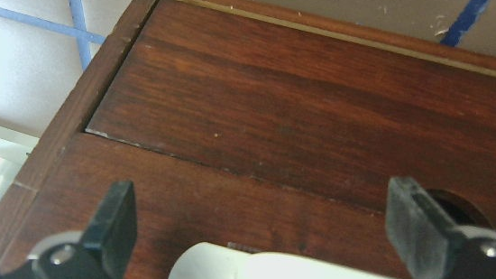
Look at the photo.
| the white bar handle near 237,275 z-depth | 0.154 m |
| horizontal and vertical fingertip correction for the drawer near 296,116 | 0.019 m right, 0.012 m up |
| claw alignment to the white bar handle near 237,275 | 0.009 m left, 0.031 m down |
